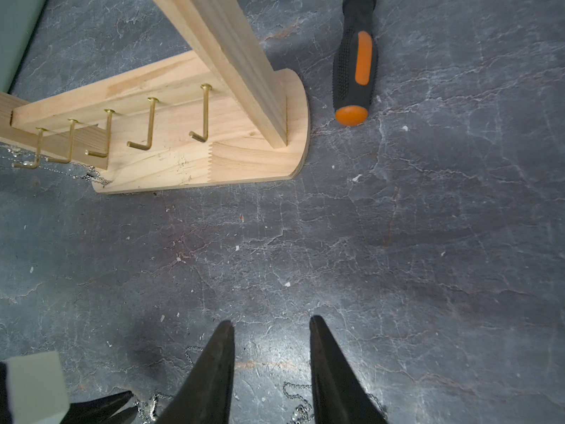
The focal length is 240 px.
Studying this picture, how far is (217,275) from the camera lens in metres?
0.214

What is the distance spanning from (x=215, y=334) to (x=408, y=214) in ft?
0.486

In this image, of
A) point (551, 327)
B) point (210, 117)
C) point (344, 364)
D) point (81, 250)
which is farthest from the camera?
point (81, 250)

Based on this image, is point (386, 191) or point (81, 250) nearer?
point (386, 191)

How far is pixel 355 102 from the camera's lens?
0.165m

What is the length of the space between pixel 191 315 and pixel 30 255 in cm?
26.8

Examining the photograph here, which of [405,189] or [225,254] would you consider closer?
[405,189]

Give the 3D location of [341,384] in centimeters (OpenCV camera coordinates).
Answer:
(1.6, 4.4, 6.8)

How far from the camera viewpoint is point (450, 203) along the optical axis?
16.7 cm

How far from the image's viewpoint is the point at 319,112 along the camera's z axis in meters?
0.201

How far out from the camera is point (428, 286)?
0.166 m

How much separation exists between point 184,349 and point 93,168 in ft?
0.670

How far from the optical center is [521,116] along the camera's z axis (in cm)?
16.0

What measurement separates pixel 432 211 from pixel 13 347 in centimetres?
49.1

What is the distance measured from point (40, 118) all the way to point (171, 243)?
0.137 metres

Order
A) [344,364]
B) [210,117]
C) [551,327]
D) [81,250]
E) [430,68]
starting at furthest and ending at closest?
[81,250]
[210,117]
[430,68]
[551,327]
[344,364]

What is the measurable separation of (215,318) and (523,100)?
10.64 inches

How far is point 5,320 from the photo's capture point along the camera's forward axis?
30.1 centimetres

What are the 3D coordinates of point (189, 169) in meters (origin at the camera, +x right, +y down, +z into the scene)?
(-0.090, -0.038, 0.222)

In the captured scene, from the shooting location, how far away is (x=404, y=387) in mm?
164

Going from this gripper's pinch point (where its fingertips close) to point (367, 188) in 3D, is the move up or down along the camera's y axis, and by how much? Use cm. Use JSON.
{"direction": "up", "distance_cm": 6.5}

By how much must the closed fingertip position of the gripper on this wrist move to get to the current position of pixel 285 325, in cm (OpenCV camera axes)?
(0.6, 3.6, 9.5)

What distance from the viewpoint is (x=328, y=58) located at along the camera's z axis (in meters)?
0.203

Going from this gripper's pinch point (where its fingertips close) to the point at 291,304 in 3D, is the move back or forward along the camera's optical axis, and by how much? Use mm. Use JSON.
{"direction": "forward", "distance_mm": 95}

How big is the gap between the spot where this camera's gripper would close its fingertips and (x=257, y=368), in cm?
12.1

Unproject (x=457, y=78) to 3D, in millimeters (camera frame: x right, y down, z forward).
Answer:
(124, -88, 173)

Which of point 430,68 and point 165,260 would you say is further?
point 165,260
